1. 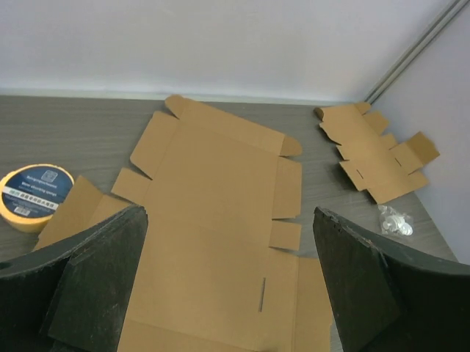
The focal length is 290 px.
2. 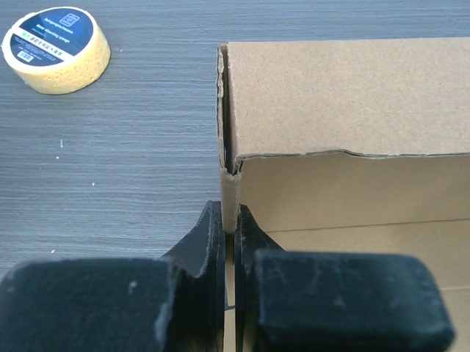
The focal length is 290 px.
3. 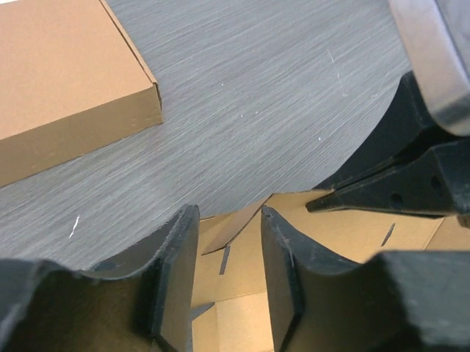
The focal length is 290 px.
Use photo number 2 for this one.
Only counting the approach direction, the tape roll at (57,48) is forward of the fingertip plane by 9 in.
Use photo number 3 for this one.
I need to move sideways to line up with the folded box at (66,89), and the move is 7 in to the left.
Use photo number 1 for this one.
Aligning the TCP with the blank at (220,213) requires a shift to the left.
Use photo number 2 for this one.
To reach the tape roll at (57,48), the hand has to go left.
